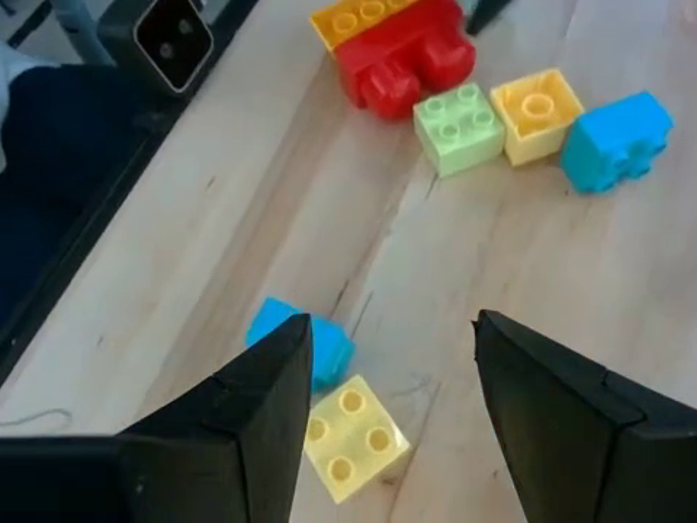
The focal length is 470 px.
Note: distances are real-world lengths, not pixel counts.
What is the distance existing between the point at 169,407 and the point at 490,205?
17.8cm

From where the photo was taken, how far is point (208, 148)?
25.7cm

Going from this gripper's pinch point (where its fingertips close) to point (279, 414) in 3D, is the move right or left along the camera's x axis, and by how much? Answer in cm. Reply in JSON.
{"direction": "left", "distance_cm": 2.4}

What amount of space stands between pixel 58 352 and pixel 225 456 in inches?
8.21

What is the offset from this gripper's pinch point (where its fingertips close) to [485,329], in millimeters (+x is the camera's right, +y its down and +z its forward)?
(16, -4, -10)

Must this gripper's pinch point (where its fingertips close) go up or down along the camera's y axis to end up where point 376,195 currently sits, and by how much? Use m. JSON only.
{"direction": "up", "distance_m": 0.050}

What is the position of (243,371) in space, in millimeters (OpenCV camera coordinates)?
(-17, 17, 76)

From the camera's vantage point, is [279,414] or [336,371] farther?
[336,371]

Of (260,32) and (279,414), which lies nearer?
(279,414)

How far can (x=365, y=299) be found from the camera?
206 mm

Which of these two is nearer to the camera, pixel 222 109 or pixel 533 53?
pixel 533 53

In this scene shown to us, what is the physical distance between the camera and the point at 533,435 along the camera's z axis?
0.257ft

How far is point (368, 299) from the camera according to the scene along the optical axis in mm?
205

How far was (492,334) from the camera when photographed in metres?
0.094

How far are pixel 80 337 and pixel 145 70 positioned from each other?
0.136 m

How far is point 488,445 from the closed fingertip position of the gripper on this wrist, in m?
0.090

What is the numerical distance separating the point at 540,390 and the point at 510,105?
0.553ft

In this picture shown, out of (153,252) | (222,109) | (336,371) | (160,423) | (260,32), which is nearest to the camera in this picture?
(160,423)

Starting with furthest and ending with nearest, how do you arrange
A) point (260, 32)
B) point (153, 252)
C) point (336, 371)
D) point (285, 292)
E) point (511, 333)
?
point (260, 32) > point (153, 252) > point (285, 292) > point (336, 371) > point (511, 333)

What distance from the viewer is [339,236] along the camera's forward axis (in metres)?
0.220

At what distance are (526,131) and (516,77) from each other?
51 mm

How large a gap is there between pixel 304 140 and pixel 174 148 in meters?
0.073

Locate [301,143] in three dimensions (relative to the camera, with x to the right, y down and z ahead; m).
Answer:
(-0.024, -0.062, 0.247)

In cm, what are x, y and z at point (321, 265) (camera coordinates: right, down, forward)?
(-1.2, 0.2, 21.6)

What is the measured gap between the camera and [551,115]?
7.93 inches

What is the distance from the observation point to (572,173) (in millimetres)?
205

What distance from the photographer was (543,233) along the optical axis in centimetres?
20.3
